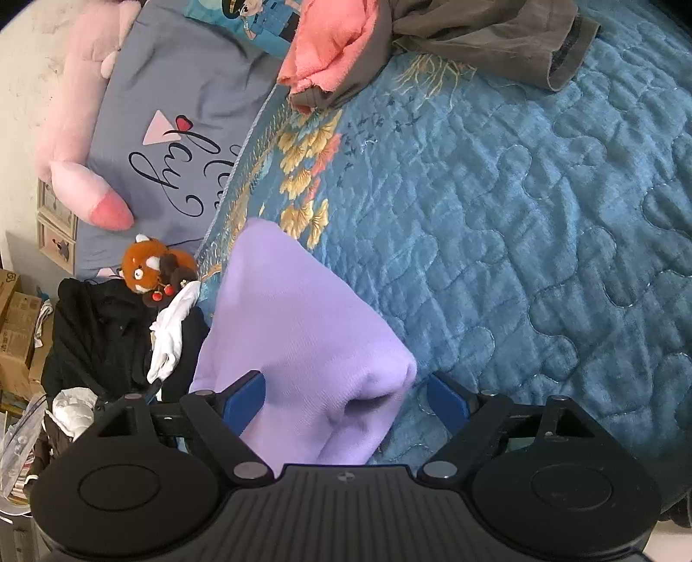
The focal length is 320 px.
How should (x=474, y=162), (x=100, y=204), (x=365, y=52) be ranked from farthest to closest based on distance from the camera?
(x=100, y=204)
(x=365, y=52)
(x=474, y=162)

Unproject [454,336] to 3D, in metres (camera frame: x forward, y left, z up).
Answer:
(0.150, -0.052, -0.018)

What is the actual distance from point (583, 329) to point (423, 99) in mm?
195

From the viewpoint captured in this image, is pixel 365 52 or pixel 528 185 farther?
pixel 365 52

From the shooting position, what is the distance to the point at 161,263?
0.71 metres

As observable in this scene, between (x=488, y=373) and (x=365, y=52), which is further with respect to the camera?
(x=365, y=52)

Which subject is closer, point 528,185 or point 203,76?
point 528,185

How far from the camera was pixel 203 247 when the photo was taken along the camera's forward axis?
82.0 cm

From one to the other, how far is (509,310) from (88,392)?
3.505ft

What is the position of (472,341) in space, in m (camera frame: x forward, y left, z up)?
(0.142, -0.058, -0.019)

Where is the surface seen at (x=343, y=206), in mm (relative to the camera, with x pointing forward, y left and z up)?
(253, 4, 77)

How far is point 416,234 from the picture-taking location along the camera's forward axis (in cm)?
18.3

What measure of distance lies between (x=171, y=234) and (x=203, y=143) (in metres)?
0.30

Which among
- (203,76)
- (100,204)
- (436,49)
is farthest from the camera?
(100,204)

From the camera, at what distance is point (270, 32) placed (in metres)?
0.39

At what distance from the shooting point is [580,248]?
0.11m

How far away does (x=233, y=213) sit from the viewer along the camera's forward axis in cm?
57.1

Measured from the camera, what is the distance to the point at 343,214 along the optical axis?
25.1cm

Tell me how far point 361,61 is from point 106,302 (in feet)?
3.44

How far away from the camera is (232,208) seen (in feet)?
1.97

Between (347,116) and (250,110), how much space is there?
16.98 inches

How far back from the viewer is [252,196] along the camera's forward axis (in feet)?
1.59

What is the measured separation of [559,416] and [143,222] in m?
0.99
